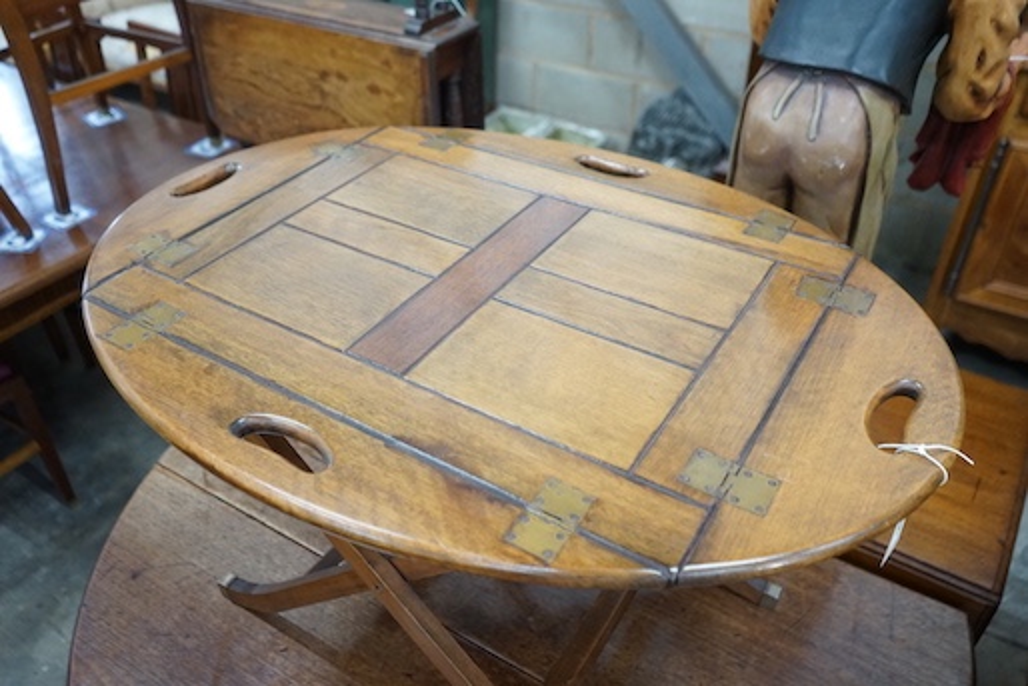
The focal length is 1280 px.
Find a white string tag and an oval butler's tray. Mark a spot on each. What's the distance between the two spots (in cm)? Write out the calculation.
White string tag: at (931, 459), depth ≈ 121.5 cm
Oval butler's tray: at (523, 357), depth ≈ 134.7 cm
Offset in the image plane ≈ 39.7 cm
Depth offset = 134.7 - 121.5 = 13.2 cm
Distance = √(offset in the image plane² + depth offset²) = √(39.7² + 13.2²) = 41.8 cm
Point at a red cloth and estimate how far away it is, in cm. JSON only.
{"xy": [953, 149], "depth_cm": 183.8}
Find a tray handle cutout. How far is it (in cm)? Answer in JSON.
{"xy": [285, 441], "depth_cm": 136.2}
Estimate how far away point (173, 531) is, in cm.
172.3
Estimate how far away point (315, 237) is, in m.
1.548
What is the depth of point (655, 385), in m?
1.313
